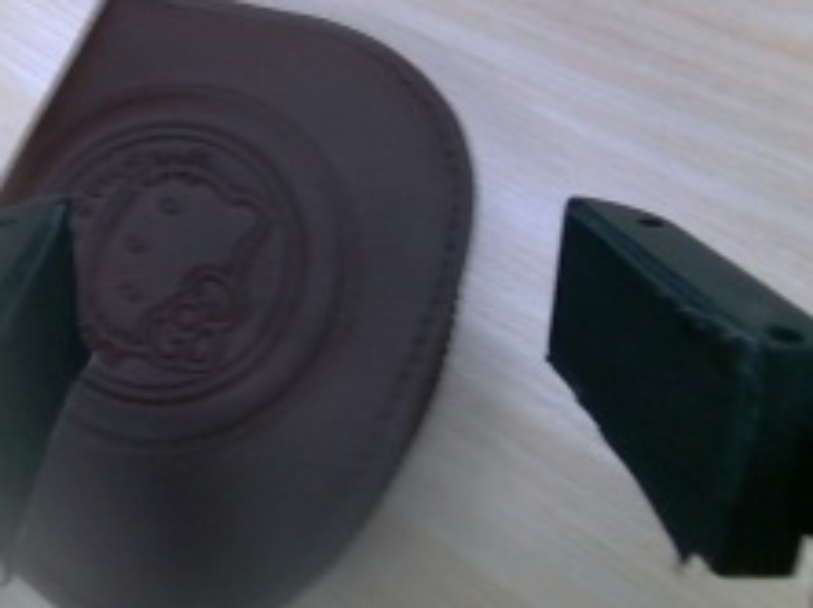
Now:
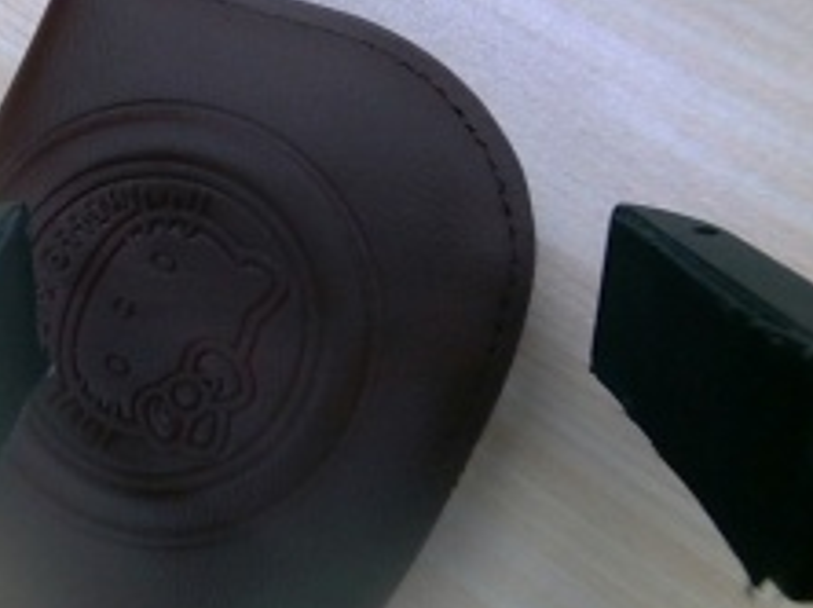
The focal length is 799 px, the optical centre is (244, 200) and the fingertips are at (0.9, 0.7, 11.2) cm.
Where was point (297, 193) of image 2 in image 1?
[281, 147]
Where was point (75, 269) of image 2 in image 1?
[96, 216]
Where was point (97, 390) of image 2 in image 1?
[110, 315]
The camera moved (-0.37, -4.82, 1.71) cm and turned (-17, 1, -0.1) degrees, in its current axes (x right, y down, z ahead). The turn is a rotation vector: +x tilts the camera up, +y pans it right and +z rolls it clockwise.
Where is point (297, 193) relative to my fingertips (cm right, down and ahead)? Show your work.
Match in image 1: (281, 147)
Lens distortion: small
Without the rotation = (281, 147) rotated by (17, -1, 0.1) degrees = (269, -103)
Parallax in y = -103 - 193 = -296 px
Pixels from centre = -103 - 200 = -303 px
Depth = (focal length × move down - pixels from centre × move ahead) / parallax = (799 × (-4.82) - (-303) × 1.71) / (-296) = (-3851.18 - (-518.13)) / (-296) = -3333.05 / (-296) = 11.3 cm
Right of the camera = (x - centre x) × depth / focal length = (297 - 244) × 11.3 / 799 = 0.7 cm
Down from the camera = (y - centre y) × depth / focal length = (193 - 200) × 11.3 / 799 = -0.1 cm
From the fingertips = (right, down, depth) - fingertips = (0.7, -0.1, 11.3) - (0.9, 0.7, 11.2) = (-0.2, -0.8, 0.1) cm
Between the fingers? yes
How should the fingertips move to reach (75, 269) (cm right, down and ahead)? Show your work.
Match in image 1: (96, 216)
Lens distortion: small
Without the rotation = (96, 216) rotated by (17, -1, 0.1) degrees = (75, -28)
Parallax in y = -28 - 269 = -297 px
Pixels from centre = -28 - 200 = -228 px
Depth = (focal length × move down - pixels from centre × move ahead) / parallax = (799 × (-4.82) - (-228) × 1.71) / (-297) = (-3851.18 - (-389.88)) / (-297) = -3461.3 / (-297) = 11.7 cm
Right of the camera = (x - centre x) × depth / focal length = (75 - 244) × 11.7 / 799 = -2.5 cm
Down from the camera = (y - centre y) × depth / focal length = (269 - 200) × 11.7 / 799 = 1.0 cm
From the fingertips = (right, down, depth) - fingertips = (-2.5, 1.0, 11.7) - (0.9, 0.7, 11.2) = (-3.4, 0.3, 0.5) cm
Between the fingers? maybe
